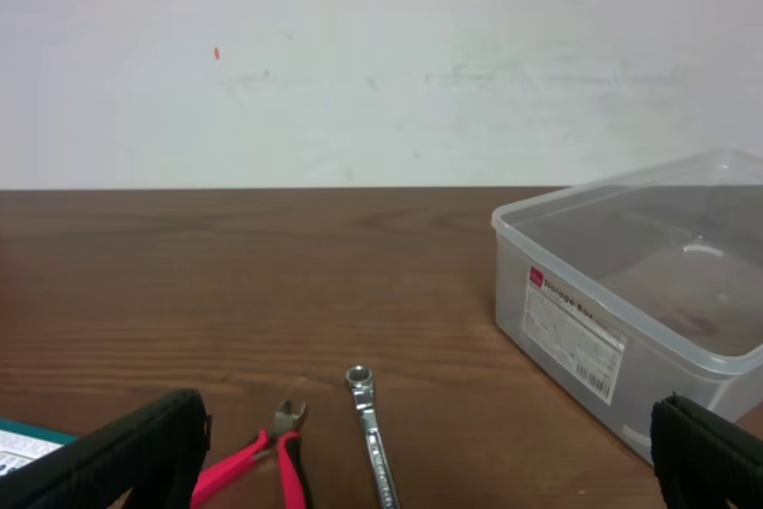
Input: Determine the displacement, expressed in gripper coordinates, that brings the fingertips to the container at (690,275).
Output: 0.254 m right / 0.143 m down / 0.324 m forward
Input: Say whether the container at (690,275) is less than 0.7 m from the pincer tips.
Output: yep
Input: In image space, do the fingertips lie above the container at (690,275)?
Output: nope
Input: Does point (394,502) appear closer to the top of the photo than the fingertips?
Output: nope
